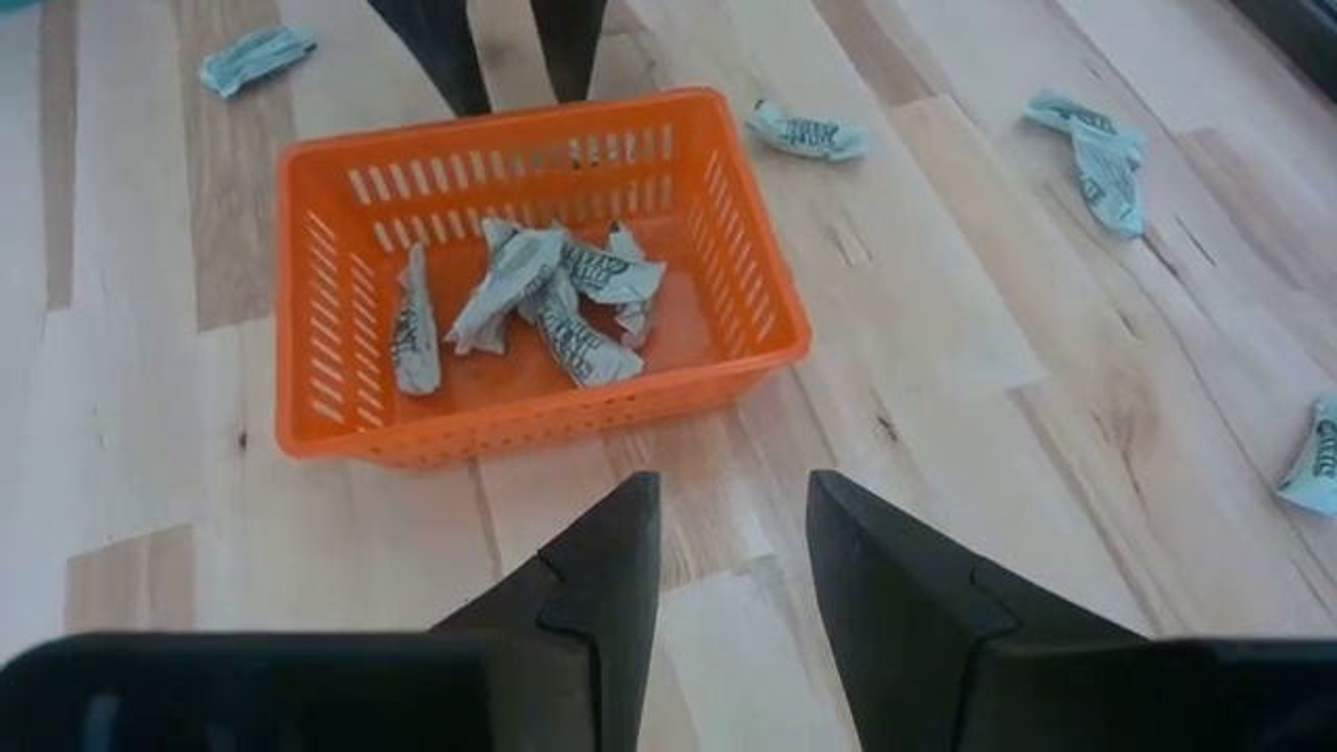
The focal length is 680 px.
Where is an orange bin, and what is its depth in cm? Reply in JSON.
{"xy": [638, 159], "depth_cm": 25.9}
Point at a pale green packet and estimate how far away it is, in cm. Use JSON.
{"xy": [1302, 494], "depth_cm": 23.9}
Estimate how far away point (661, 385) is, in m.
0.193
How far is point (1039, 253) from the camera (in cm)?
29.1
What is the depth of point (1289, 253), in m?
0.297
